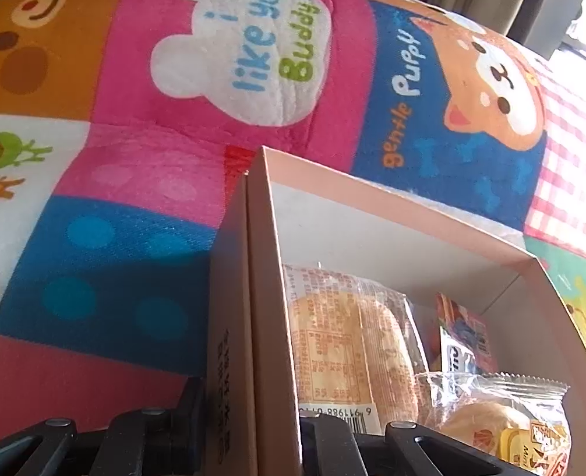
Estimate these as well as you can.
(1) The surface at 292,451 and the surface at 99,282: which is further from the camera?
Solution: The farther one is the surface at 99,282.
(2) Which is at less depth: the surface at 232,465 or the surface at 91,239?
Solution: The surface at 232,465 sits closer.
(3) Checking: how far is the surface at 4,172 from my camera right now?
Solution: I'd estimate 22.5 cm.
